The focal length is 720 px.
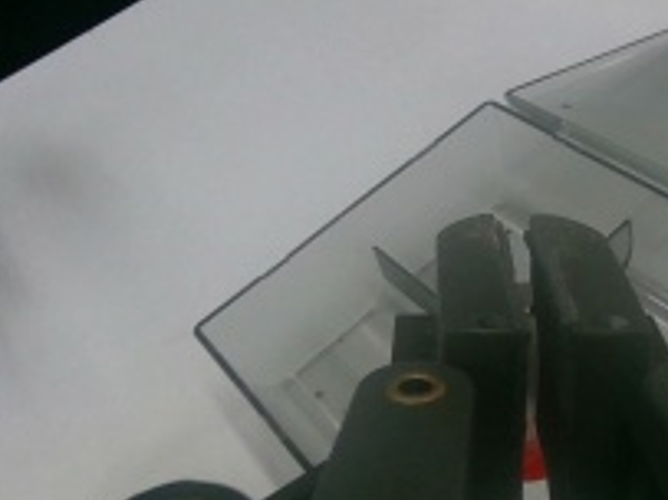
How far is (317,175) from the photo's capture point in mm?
317

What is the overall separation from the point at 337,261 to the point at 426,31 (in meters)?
0.18

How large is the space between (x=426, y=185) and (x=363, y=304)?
46 millimetres

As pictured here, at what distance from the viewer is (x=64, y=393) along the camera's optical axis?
0.29m

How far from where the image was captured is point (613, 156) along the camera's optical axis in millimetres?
204

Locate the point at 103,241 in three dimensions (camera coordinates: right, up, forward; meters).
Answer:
(-0.099, 0.003, 0.338)

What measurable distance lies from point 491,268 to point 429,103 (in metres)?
0.24

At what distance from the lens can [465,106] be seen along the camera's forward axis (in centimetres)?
31.3

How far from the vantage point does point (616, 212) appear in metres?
0.21

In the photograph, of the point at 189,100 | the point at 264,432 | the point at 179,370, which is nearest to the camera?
the point at 264,432

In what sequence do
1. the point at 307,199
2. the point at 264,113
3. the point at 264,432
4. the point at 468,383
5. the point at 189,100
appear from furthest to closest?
the point at 189,100 → the point at 264,113 → the point at 307,199 → the point at 264,432 → the point at 468,383

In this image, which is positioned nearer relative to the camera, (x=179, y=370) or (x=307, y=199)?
(x=179, y=370)

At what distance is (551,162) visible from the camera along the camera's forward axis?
0.23 metres

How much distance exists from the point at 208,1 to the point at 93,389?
0.873 ft

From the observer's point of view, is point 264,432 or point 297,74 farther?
point 297,74

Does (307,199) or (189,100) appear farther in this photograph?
(189,100)

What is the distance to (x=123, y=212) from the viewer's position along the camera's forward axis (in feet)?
1.14

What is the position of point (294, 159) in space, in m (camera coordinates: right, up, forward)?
(-0.016, 0.040, 0.330)

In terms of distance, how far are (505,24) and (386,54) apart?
0.196ft

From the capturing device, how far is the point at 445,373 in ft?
0.24

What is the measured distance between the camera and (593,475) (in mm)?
76

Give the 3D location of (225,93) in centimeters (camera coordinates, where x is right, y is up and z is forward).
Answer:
(-5.3, 7.9, 38.4)
